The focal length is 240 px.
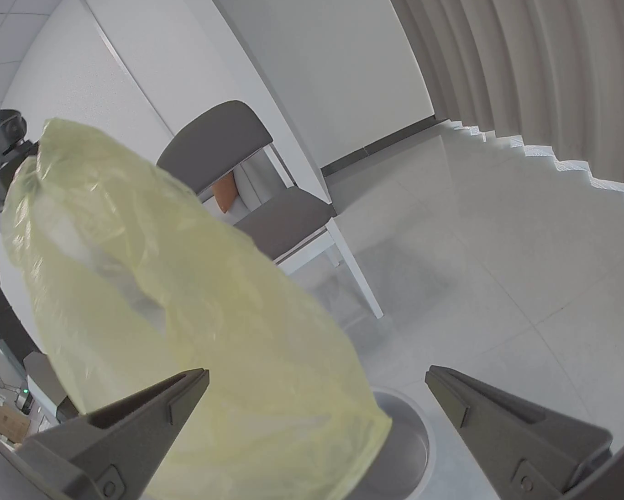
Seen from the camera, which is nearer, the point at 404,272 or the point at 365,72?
the point at 404,272

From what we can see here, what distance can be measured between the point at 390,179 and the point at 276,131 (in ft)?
2.53

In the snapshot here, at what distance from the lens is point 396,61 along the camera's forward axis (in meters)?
1.52

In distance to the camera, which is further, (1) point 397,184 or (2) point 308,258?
(1) point 397,184

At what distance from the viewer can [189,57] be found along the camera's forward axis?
143.9 cm

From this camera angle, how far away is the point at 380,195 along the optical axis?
53.70 inches

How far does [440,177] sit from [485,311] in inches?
34.60

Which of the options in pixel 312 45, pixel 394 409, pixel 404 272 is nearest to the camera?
pixel 394 409

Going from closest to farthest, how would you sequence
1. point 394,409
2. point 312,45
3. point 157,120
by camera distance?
point 394,409 → point 312,45 → point 157,120

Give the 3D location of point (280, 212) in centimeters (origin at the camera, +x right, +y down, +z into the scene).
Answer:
(-9.1, -10.9, 67.3)

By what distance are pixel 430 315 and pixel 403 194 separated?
2.574 feet

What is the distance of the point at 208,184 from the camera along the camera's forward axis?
0.76 m

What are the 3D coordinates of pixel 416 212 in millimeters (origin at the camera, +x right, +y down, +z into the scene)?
(510, -185, 1087)

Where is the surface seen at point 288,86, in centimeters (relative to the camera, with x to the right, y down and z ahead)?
(-18.6, -127.1, 161.3)

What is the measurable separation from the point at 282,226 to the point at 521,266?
2.507 feet

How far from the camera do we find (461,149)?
4.301 feet

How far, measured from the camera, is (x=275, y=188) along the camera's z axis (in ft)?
4.38

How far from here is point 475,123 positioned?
1.34 meters

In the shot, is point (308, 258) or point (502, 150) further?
point (502, 150)

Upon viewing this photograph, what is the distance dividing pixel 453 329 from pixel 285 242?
1.776 feet

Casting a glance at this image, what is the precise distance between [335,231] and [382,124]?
1.67m

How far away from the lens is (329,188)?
1.81 meters

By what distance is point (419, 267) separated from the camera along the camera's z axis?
842mm
